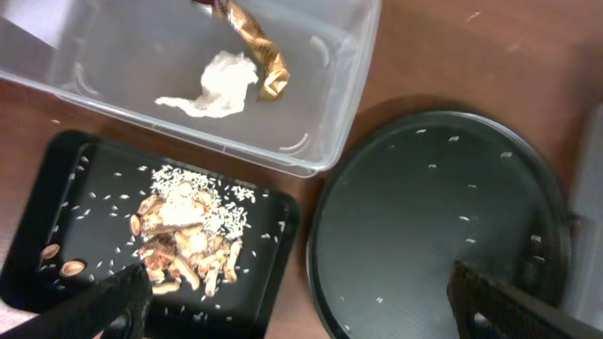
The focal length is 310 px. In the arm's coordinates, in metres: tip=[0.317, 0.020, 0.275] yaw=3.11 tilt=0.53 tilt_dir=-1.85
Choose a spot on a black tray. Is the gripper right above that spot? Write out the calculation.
Black tray: at (39, 254)
Spot straight below the gripper: (267, 209)
Error right in the picture ~ -0.252 m
Error up in the picture ~ -0.050 m
Picture right, in the arm's axes = (cos(yaw), sin(yaw)) = (cos(3.11), sin(3.11)) = (-1.000, 0.032)
Picture up, in the arm's axes = (-sin(yaw), cos(yaw)) = (-0.032, -1.000)
Move = error right * picture right + error up * picture up = -0.252 * (-1.000, 0.032) + (-0.050) * (-0.032, -1.000) = (0.254, 0.042) m
Goal = tip + move = (0.317, 0.020) + (0.254, 0.042) = (0.571, 0.062) m
Length of the move = sqrt(0.254**2 + 0.042**2) = 0.257 m
Lined up (within 0.02 m)? 0.257 >= 0.02, so no
